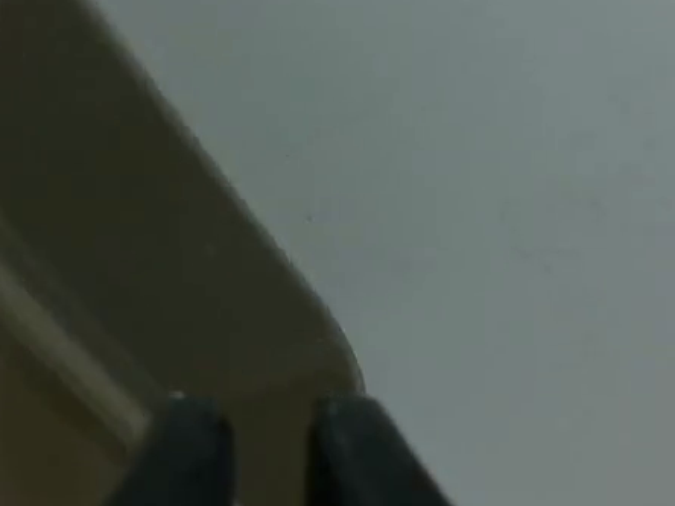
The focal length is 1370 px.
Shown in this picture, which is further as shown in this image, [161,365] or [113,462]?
[161,365]

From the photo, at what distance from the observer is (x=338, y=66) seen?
597mm

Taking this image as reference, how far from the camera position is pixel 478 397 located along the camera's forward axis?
0.72 meters

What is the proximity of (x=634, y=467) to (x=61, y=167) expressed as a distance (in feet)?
1.21

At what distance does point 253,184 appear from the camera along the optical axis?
630 mm

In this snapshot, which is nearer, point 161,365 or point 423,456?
point 161,365

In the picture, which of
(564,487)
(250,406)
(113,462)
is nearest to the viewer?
(113,462)

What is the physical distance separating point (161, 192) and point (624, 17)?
0.699 ft

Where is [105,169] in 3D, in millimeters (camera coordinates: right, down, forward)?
(-99, -36, 583)

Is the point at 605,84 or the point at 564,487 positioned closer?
the point at 605,84

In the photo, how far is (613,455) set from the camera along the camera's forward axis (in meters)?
0.76

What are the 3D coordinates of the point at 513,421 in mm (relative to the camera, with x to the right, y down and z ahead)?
(92, 88, 737)

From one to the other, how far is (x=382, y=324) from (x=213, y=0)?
19.8 centimetres

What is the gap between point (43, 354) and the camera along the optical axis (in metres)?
0.41

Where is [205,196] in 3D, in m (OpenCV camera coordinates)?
(-0.058, -0.025, 0.598)

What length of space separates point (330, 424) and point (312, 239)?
21.35 inches

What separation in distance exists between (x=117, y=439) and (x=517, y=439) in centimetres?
35.5

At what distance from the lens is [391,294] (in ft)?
2.22

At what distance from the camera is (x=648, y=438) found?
0.75 metres

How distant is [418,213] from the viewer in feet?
2.13

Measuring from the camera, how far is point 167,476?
0.325ft

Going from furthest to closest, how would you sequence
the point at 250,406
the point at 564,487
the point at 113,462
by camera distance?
the point at 564,487
the point at 250,406
the point at 113,462

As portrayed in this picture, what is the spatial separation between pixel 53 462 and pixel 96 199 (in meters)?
0.17
